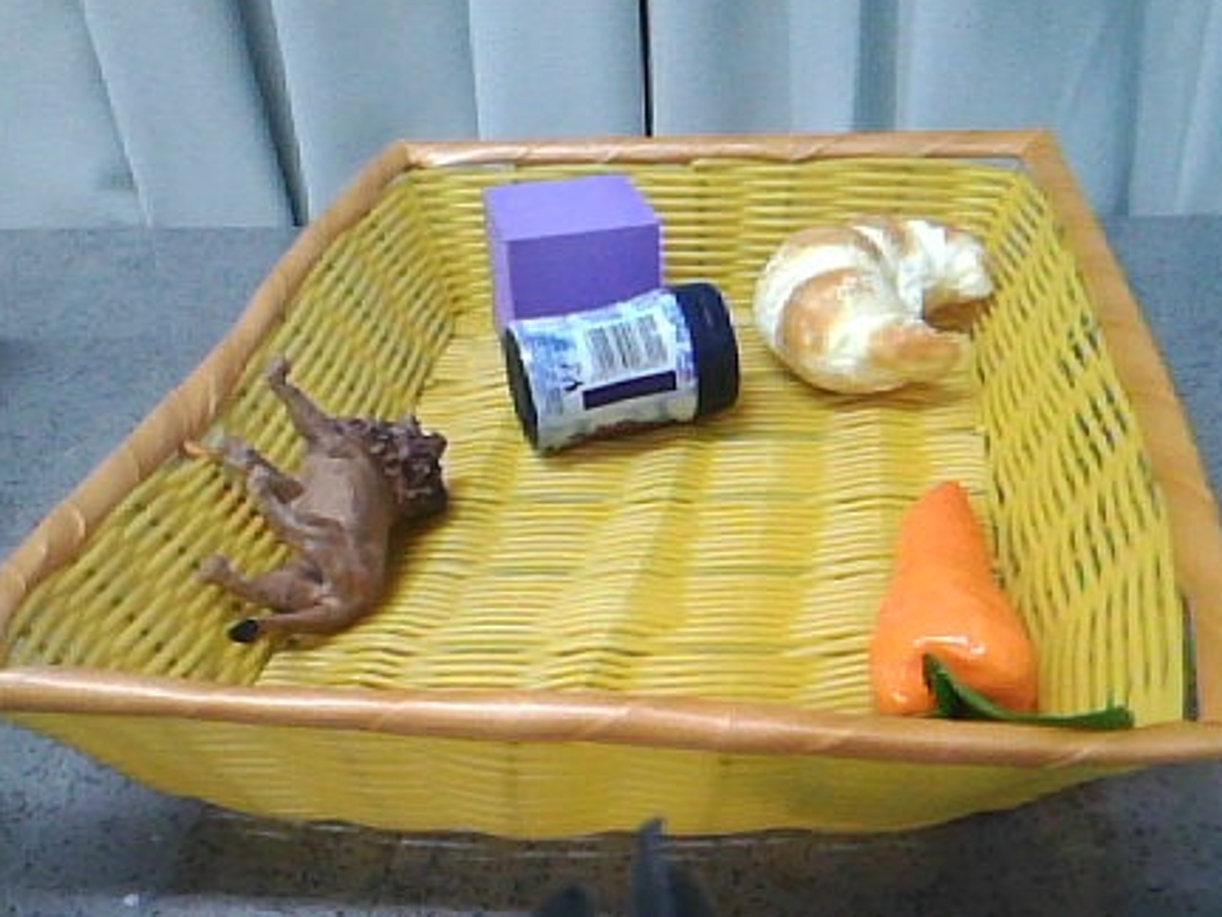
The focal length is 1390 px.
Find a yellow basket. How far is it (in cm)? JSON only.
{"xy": [618, 641], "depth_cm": 40.7}
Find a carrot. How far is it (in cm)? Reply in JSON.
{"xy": [951, 612], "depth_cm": 34.4}
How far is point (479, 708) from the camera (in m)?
0.29
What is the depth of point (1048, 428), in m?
0.44
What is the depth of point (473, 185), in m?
0.57
